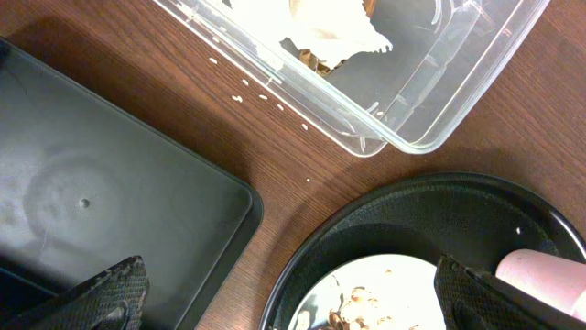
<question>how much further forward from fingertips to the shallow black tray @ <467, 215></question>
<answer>Along where the gripper points, the separation between its tips and the shallow black tray @ <467, 215> is 0.173 metres.</answer>
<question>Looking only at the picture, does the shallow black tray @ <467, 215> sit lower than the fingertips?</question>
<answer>No.</answer>
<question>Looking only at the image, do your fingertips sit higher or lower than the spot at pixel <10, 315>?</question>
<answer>In the image, the fingertips appear higher than the spot at pixel <10, 315>.</answer>
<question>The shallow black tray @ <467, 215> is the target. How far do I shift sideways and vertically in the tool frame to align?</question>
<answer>In the gripper frame, pointing the fingers straight at the shallow black tray @ <467, 215> calls for a shift of 0.175 metres to the right and 0.103 metres down.</answer>
